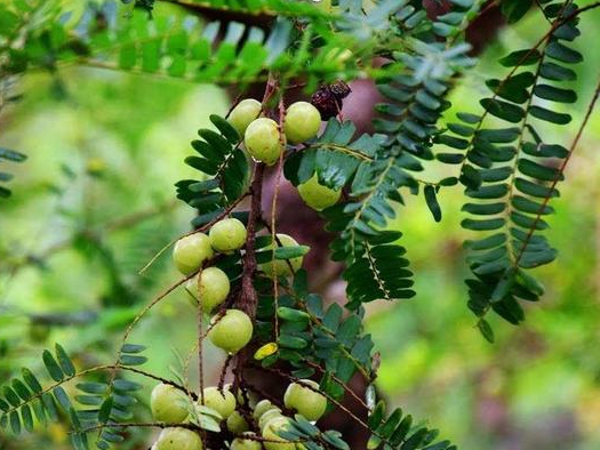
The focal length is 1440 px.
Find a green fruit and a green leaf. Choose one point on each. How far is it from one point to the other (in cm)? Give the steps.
Green fruit: at (263, 141), depth ≈ 68.8 cm
Green leaf: at (550, 115), depth ≈ 71.7 cm
Gap in the image plane ≈ 14.4 cm
Depth gap = 71.7 - 68.8 = 2.9 cm
Total distance = √(gap in the image plane² + depth gap²) = √(14.4² + 2.9²) = 14.7 cm
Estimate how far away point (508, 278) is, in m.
0.689
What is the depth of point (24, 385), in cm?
76.3
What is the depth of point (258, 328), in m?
0.721
